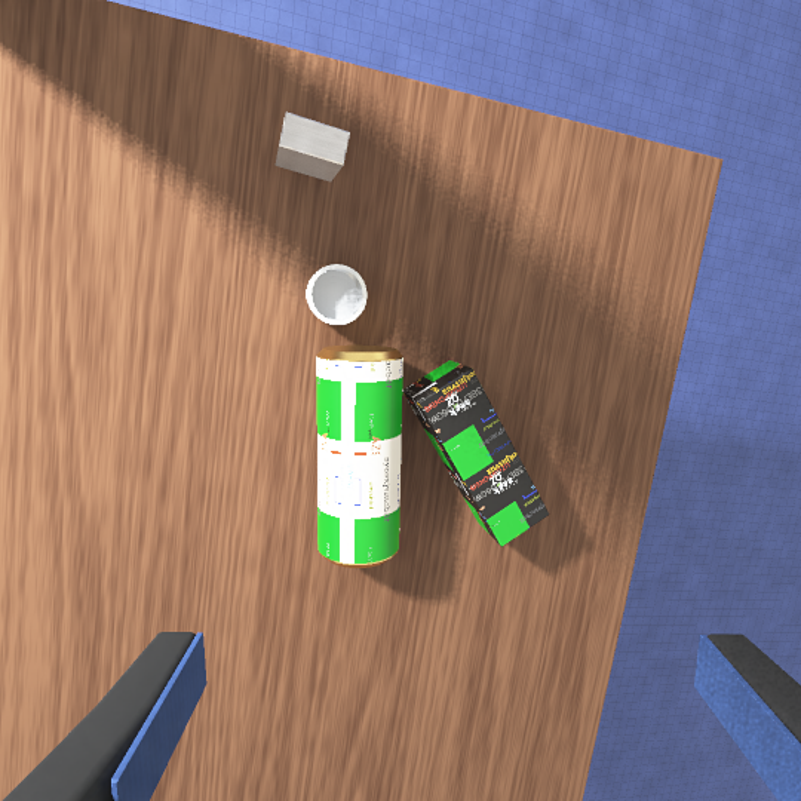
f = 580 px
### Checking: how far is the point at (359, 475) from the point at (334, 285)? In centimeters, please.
12cm

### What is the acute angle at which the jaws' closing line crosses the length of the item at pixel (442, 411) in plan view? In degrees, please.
60°

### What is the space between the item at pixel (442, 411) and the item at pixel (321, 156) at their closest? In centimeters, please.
14cm

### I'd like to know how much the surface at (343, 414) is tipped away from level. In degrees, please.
32°

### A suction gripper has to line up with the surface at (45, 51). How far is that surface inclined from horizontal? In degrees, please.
0°

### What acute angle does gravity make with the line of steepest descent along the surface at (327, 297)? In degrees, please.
90°

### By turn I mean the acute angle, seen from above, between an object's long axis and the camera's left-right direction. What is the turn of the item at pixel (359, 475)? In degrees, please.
89°

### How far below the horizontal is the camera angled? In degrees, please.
72°

